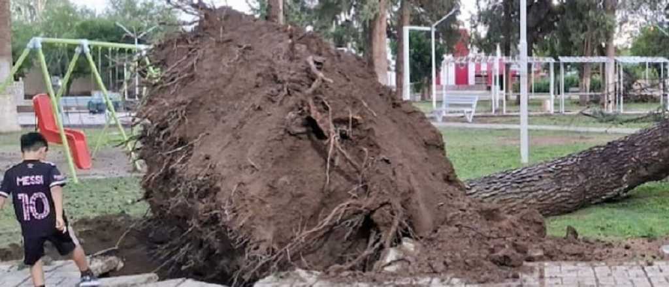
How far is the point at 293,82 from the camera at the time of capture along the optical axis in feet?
24.5

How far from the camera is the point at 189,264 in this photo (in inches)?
295

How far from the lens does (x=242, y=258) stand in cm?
683

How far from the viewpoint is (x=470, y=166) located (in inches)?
583

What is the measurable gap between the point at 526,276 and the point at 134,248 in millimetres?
3797

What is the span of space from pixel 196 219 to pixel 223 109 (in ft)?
3.70

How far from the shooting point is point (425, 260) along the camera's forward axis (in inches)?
270

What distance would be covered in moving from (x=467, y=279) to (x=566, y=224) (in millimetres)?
3315

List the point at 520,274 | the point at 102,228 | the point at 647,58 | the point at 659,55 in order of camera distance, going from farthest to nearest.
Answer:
the point at 659,55
the point at 647,58
the point at 102,228
the point at 520,274

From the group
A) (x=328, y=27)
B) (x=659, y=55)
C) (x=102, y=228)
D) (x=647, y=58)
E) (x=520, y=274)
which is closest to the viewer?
(x=520, y=274)

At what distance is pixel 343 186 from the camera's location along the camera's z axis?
23.4ft

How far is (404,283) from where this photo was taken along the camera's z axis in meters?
6.46

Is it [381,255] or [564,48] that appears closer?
[381,255]

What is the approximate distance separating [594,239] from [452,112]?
2695 cm

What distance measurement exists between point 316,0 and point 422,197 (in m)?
37.5

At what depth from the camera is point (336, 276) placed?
6652 millimetres

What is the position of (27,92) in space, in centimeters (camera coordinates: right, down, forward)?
(-2021, -333, 6122)

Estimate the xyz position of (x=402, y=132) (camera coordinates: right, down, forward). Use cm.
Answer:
(60, -10, 820)

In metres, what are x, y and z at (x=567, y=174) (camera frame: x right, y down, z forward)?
(2.58, 0.34, 10.30)

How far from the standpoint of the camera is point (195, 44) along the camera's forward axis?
846 centimetres

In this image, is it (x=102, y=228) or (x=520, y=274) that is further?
(x=102, y=228)

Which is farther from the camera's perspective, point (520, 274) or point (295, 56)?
point (295, 56)

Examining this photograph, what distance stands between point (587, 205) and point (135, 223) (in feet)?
16.3
